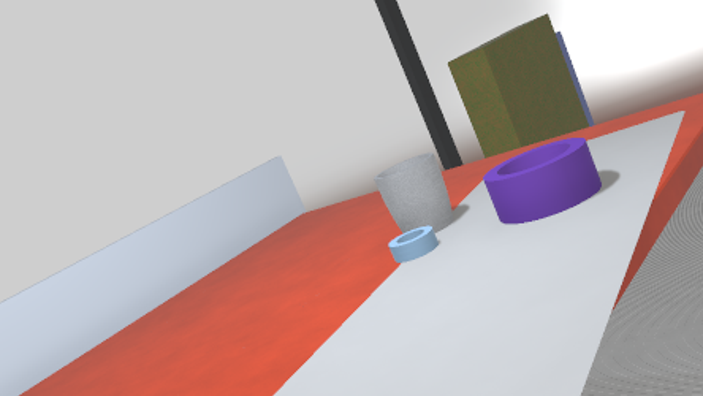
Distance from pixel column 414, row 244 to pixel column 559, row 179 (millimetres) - 158mm
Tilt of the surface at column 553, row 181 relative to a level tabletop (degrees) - 90 deg
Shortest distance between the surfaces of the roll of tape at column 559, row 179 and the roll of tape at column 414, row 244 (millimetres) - 68mm
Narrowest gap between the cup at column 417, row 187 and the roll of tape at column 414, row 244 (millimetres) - 21mm
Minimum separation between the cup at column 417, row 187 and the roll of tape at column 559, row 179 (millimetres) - 64mm
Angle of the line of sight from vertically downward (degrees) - 81 deg
